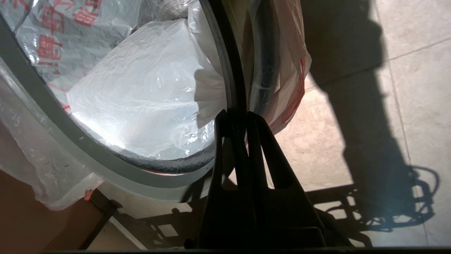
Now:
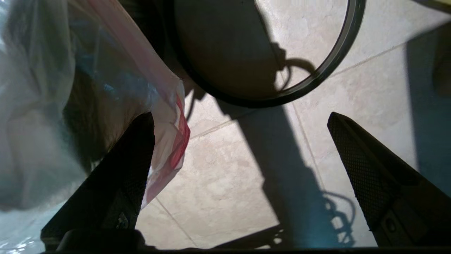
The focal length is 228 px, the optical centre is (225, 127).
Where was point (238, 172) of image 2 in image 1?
[324, 130]
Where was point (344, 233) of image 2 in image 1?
[423, 203]
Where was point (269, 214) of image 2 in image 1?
[345, 172]
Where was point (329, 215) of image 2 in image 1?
[409, 183]
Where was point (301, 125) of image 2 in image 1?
[394, 91]
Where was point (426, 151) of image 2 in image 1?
out of view
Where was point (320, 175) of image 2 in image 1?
[407, 141]
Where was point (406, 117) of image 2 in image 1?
out of view
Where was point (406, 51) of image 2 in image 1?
out of view
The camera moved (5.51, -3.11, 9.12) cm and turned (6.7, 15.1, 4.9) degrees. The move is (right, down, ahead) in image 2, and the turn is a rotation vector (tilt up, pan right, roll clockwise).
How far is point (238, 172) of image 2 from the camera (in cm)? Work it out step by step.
Same point in image 1: (324, 130)
Lens distortion: small
With the camera's turn undone = (324, 130) rotated by (-6.7, -15.1, -4.9) degrees = (260, 150)
Disparity in x = 260 - 238 = 22 px
Pixels from centre = 260 - 225 = 35 px
Depth = (focal length · move right - pixels from centre · move ahead) / disparity = (228 · 5.51 - 35 · 9.12) / 22 = (1256.28 - 319.2) / 22 = 937.08 / 22 = 42.6 cm
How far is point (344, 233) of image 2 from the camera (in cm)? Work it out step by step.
Same point in image 1: (423, 203)
Lens distortion: small
With the camera's turn undone = (423, 203) rotated by (-6.7, -15.1, -4.9) degrees = (346, 205)
Disparity in y = 205 - 233 = -28 px
Pixels from centre = 205 - 127 = 78 px
Depth = (focal length · move down - pixels from centre · move ahead) / disparity = (228 · (-3.11) - 78 · 9.12) / (-28) = (-709.08 - 711.36) / (-28) = -1420.44 / (-28) = 50.7 cm
